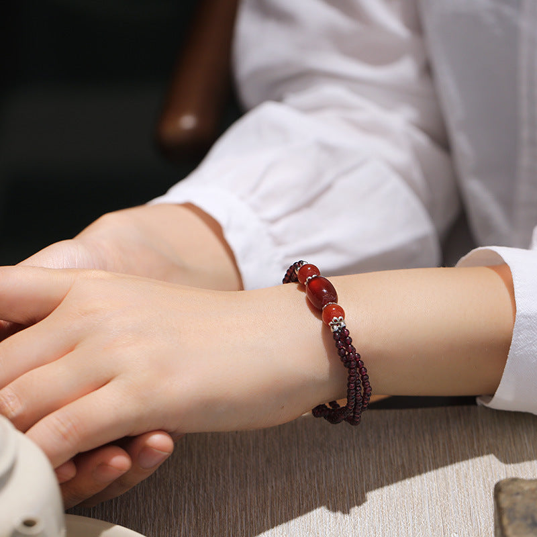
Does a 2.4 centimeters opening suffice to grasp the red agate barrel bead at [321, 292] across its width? yes
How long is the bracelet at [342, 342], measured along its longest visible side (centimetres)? 6.7 centimeters
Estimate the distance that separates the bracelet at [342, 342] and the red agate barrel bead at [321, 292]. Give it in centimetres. 2.3 centimeters
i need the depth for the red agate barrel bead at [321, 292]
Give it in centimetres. 37.5 centimeters
